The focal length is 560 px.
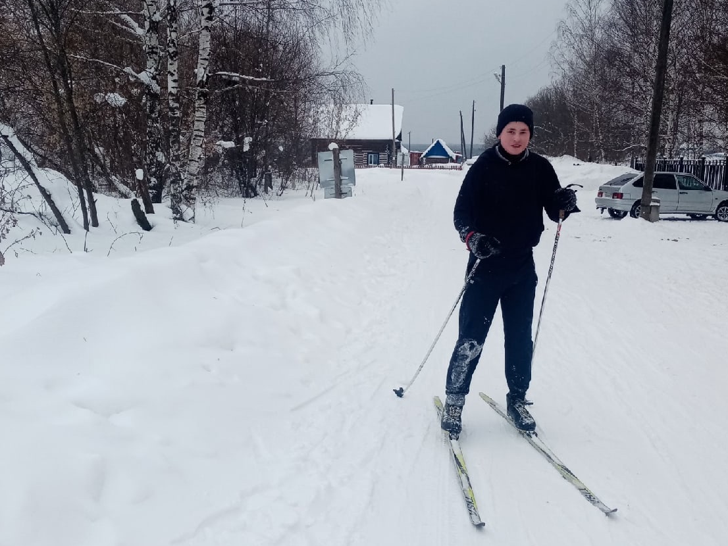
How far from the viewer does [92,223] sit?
8222mm

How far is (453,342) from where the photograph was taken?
553cm

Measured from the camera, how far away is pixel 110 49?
10405mm

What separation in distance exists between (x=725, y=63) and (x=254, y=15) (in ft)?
52.2

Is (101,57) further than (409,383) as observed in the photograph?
Yes

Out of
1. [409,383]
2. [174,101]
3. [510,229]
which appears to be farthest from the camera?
[174,101]

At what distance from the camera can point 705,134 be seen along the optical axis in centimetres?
2474

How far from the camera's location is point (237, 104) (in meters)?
15.0

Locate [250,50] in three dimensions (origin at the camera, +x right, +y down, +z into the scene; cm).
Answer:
(-291, -567, 1418)

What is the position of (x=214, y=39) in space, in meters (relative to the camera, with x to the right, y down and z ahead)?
(-3.75, -5.82, 13.79)

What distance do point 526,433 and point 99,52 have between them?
10.2 meters

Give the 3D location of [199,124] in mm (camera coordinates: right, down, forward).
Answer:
(-2814, -2535, 9428)

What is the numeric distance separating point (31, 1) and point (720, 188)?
71.4ft

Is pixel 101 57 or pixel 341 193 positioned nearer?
pixel 101 57

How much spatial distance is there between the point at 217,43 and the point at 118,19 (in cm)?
400

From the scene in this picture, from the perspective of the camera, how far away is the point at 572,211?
3764 mm

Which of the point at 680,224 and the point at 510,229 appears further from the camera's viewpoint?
the point at 680,224

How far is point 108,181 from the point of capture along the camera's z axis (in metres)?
8.83

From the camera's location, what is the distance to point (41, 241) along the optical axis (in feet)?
23.0

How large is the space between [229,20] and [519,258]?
950cm

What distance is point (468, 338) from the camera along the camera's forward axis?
3677mm

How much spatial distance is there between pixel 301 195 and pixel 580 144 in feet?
112

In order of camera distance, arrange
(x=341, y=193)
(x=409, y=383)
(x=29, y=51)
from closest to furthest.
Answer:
(x=409, y=383) → (x=29, y=51) → (x=341, y=193)
